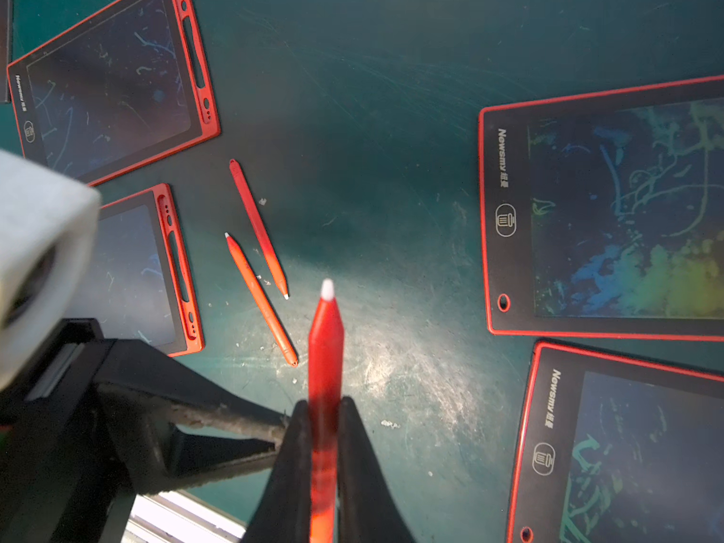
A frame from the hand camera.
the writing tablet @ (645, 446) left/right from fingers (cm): 20.6 right
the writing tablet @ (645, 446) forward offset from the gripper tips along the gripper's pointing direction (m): 0.066
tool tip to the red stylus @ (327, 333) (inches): 1.1
